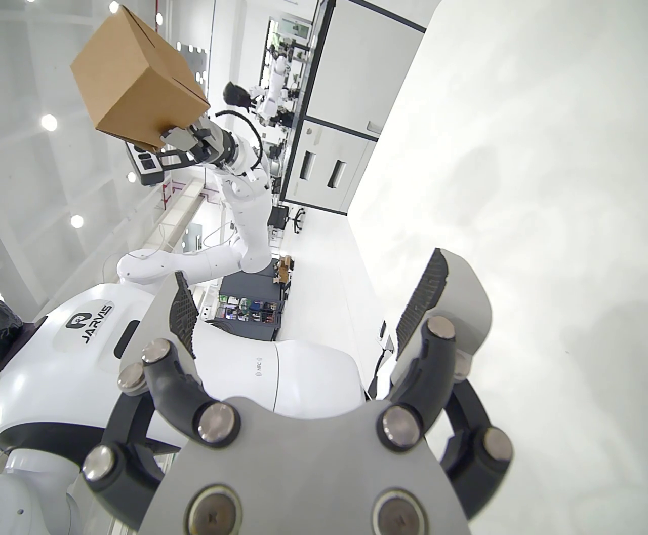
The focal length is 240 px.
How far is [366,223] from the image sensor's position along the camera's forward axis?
2.183 feet

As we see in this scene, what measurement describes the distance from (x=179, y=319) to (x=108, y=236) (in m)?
6.751

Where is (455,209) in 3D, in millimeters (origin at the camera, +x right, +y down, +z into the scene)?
(229, -81, 374)

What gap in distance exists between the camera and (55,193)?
13.131 feet

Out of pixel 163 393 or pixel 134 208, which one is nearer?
pixel 163 393

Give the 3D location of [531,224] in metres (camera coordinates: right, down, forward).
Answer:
(0.251, -0.041, 0.257)

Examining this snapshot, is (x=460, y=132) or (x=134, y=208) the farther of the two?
(x=134, y=208)

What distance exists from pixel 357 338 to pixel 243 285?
130.97 inches

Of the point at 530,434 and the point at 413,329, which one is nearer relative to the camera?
the point at 413,329

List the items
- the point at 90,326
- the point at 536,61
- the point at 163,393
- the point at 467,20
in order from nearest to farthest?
the point at 163,393, the point at 536,61, the point at 90,326, the point at 467,20

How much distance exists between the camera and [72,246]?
14.643 feet

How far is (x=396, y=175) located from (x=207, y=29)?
25.274ft

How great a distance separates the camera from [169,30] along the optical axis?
5.304 metres

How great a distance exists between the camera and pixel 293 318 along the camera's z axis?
4.176 meters

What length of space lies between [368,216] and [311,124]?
47.1cm

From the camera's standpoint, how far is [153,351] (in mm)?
75

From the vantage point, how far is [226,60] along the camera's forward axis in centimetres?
588.2

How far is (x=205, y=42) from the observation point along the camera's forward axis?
5.595 m

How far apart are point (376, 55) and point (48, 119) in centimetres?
566.4

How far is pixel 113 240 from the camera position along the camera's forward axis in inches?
210.95

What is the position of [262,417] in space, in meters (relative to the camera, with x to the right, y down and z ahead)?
(-0.013, 0.040, 0.062)

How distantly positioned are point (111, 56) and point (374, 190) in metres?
0.574

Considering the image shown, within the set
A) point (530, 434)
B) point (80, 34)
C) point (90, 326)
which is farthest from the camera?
point (80, 34)
